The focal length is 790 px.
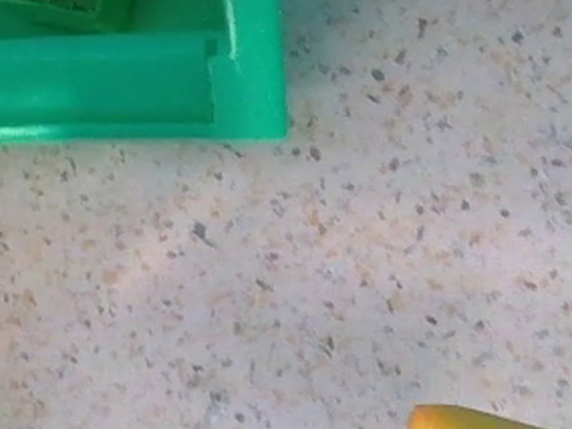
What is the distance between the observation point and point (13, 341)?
208 mm

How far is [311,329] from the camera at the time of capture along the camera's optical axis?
200mm

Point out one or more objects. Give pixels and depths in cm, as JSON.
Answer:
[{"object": "green container", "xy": [17, 83], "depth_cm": 16.6}]

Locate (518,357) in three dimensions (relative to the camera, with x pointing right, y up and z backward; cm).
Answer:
(5.2, -3.2, -19.5)

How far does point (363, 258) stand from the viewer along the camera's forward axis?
19.9 centimetres

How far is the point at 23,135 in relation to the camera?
175mm

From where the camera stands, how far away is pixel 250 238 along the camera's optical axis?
20.2cm

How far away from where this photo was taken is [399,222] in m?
0.198

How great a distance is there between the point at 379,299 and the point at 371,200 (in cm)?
2.4

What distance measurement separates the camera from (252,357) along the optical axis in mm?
201

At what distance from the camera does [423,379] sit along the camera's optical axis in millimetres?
197

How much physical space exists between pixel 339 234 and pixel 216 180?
0.034 metres

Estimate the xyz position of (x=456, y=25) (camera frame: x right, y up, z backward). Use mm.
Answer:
(41, 46, -196)

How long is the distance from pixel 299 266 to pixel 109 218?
0.167 ft

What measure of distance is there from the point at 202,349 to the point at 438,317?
2.28 inches
